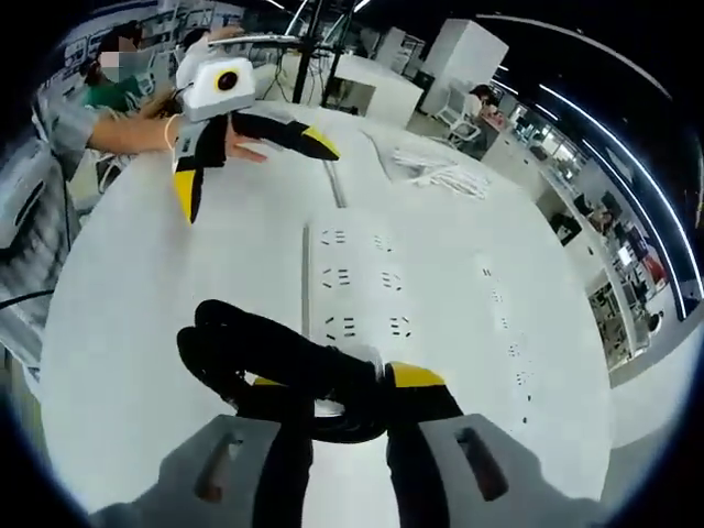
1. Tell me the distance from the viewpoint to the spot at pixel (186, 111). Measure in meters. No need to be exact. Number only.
0.17
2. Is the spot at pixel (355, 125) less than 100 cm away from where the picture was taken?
yes
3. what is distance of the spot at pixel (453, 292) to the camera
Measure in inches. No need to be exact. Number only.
11
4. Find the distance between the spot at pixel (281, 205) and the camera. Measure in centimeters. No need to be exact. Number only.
28
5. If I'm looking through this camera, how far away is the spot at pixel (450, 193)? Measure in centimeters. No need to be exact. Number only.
42
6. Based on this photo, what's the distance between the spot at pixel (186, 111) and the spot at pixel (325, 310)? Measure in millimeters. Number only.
267
